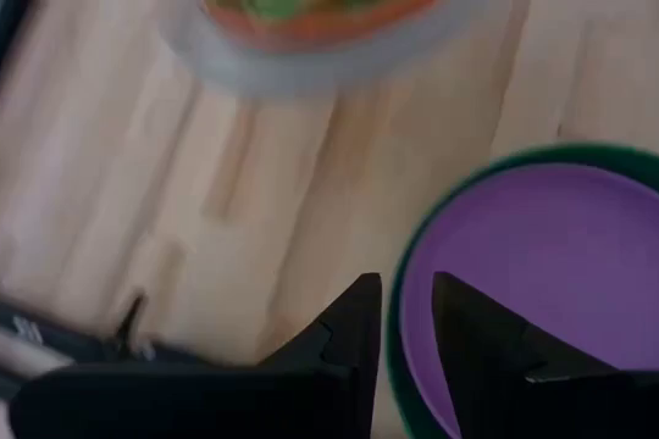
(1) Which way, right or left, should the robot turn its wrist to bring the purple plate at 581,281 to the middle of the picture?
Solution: right
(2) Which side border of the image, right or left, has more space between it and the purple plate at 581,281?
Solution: left
